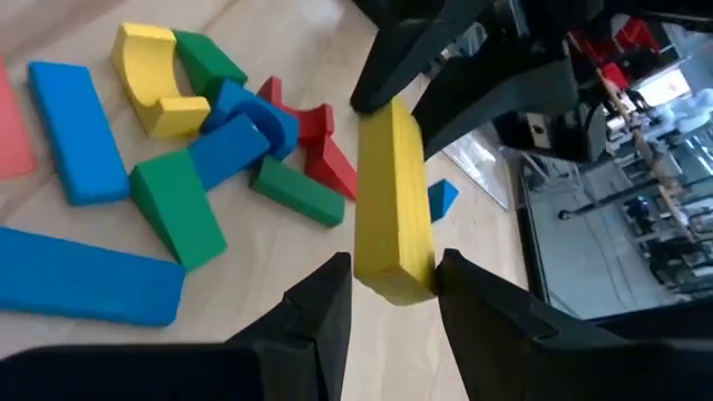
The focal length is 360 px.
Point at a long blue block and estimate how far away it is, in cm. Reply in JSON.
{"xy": [87, 159], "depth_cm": 17.6}
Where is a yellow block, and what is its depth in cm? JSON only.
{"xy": [172, 113], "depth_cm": 20.4}
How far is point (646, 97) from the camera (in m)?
3.246
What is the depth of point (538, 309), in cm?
7.0
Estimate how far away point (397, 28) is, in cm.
12.5
